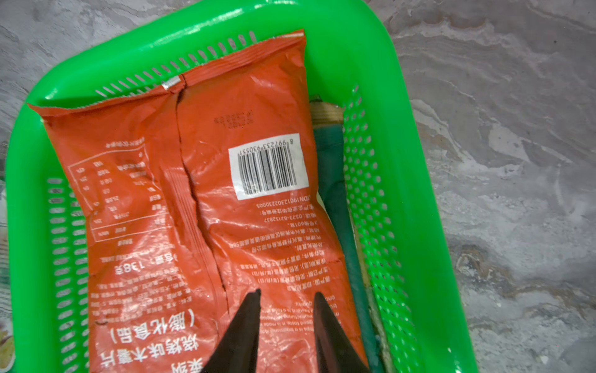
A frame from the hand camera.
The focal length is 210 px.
Which is nearer the gripper: the orange-red chips bag at (249, 148), or the green basket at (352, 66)?
The orange-red chips bag

